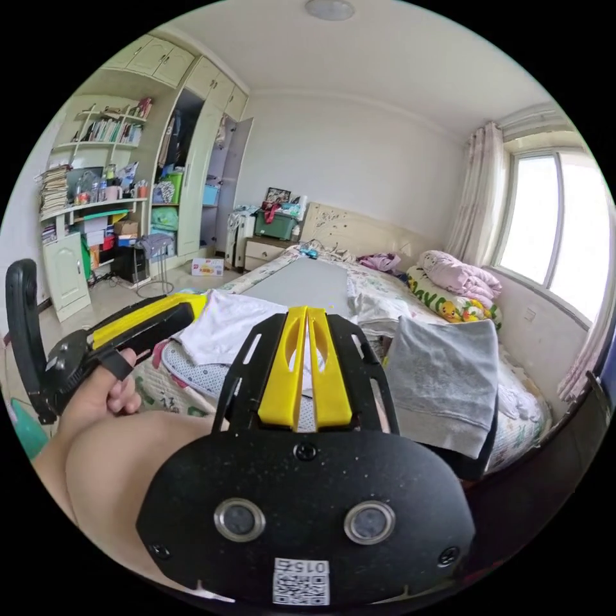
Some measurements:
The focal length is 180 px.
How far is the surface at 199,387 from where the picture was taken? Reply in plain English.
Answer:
Maybe 0.3 meters.
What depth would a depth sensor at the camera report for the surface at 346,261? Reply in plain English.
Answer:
The surface at 346,261 sits about 1.9 meters away.
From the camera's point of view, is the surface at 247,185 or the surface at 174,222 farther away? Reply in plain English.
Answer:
It would be the surface at 247,185.
